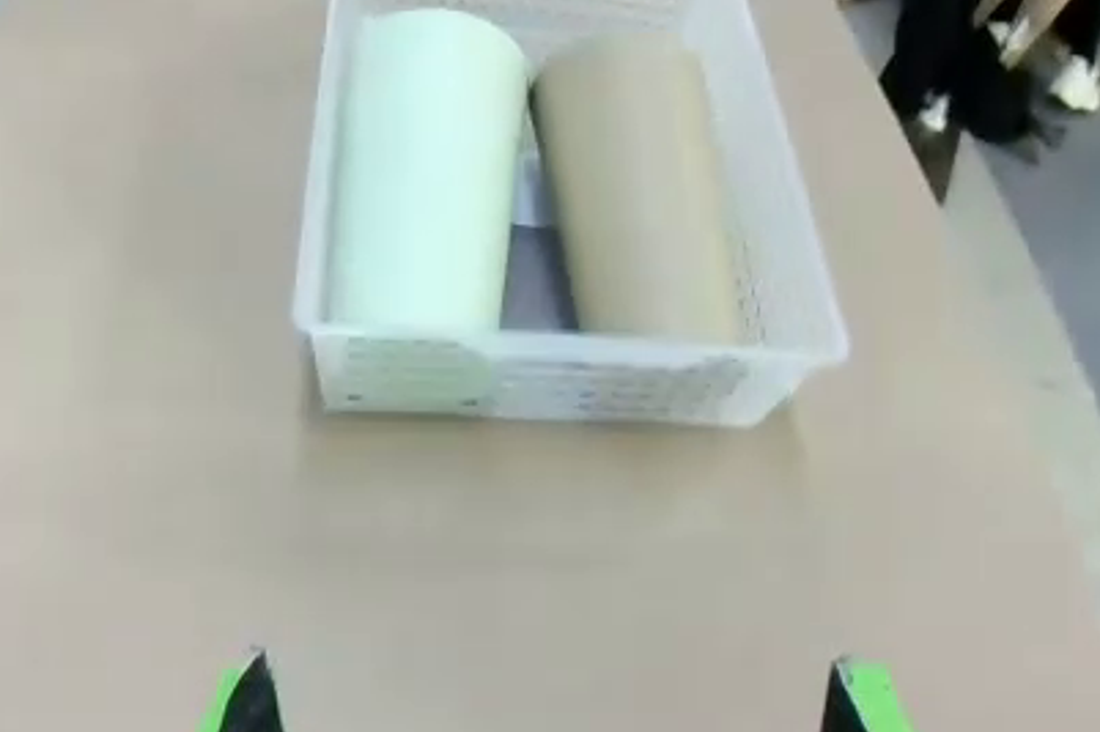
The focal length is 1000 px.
Measured across, the mint cup at (423, 171) comes to 7.3 cm.
As far as I can tell, the tan cup at (643, 185) is 40.7 cm from the camera.
The range from the camera to the basket at (547, 371) is 38.3 cm.
The mint cup at (423, 171) lies at roughly 38.7 cm from the camera.
In the real scene, the mint cup at (423, 171) and the tan cup at (643, 185) are separated by 9.1 cm, point to point.
